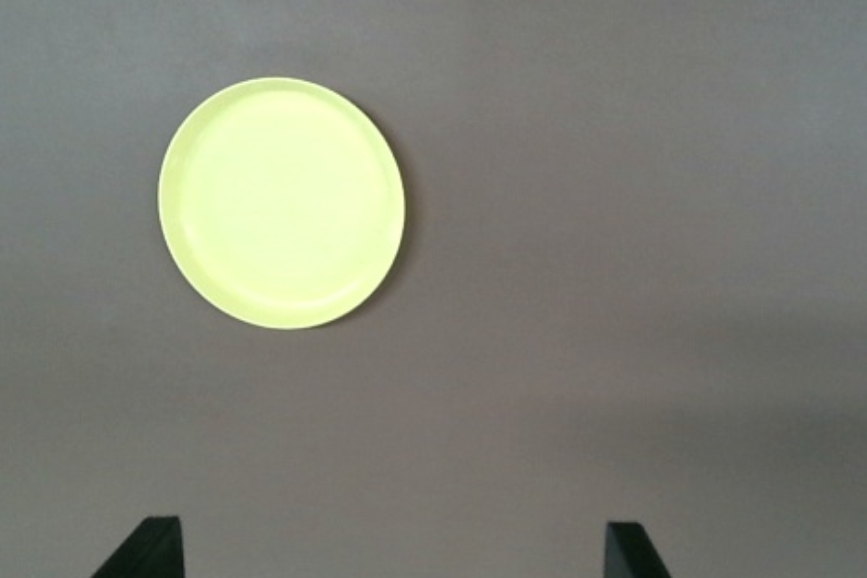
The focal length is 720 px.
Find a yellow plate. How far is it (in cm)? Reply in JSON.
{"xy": [282, 188], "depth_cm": 54.0}
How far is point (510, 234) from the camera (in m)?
0.534
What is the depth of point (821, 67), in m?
0.498
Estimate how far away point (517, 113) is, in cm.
52.0
